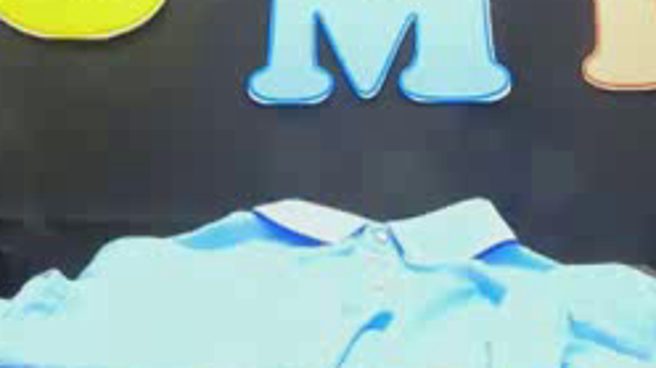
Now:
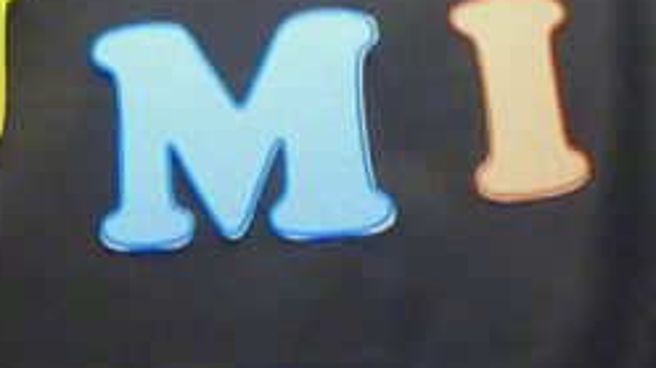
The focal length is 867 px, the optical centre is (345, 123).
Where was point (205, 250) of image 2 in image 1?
[340, 106]
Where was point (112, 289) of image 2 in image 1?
[254, 138]
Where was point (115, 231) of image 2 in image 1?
[261, 86]
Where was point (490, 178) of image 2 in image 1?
[596, 68]
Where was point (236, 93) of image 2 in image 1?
out of view
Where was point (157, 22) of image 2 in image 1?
out of view
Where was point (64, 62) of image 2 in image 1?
out of view
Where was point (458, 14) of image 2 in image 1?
out of view
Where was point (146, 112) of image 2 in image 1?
out of view
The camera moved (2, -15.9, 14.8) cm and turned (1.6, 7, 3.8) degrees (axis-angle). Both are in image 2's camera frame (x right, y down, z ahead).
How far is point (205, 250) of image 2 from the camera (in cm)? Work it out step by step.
Match in image 1: (340, 106)
Lens distortion: too large to triangulate
Depth ≈ 101.3 cm
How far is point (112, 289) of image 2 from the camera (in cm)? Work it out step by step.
Match in image 1: (254, 138)
Lens distortion: too large to triangulate
Depth ≈ 98.8 cm
